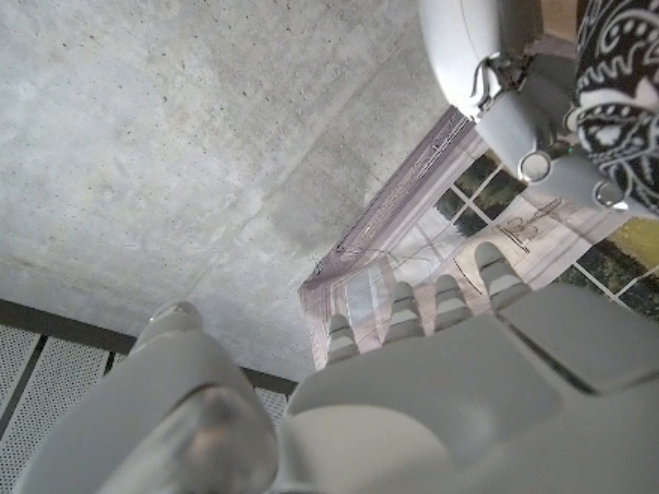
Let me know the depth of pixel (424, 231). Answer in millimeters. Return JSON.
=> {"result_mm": 820}
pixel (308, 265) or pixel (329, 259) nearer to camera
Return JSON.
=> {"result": "pixel (329, 259)"}
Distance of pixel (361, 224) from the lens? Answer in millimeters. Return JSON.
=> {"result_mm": 1024}
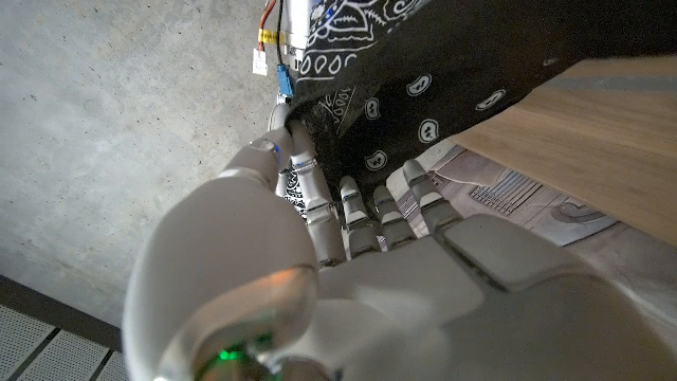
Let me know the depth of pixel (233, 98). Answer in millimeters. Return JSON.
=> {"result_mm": 744}
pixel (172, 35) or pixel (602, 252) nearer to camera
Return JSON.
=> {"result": "pixel (602, 252)"}
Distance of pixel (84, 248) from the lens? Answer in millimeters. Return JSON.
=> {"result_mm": 857}
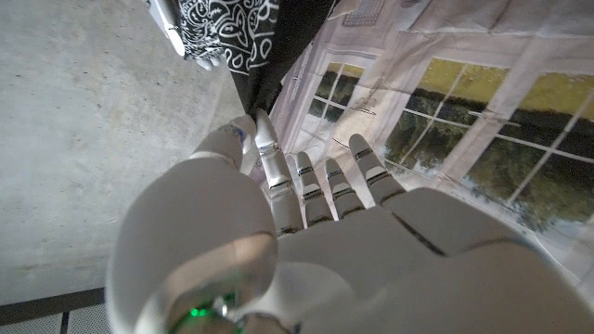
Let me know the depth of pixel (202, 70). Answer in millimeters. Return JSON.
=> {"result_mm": 794}
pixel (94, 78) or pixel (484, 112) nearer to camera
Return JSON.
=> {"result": "pixel (484, 112)"}
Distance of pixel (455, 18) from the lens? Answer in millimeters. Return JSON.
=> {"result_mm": 495}
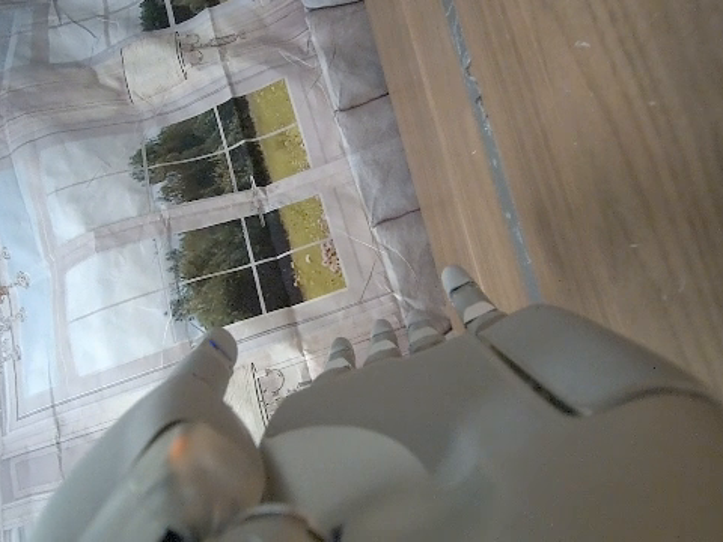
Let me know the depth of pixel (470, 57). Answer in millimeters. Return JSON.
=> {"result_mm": 253}
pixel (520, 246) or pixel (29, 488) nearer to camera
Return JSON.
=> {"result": "pixel (520, 246)"}
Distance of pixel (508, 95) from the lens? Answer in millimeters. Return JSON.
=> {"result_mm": 220}
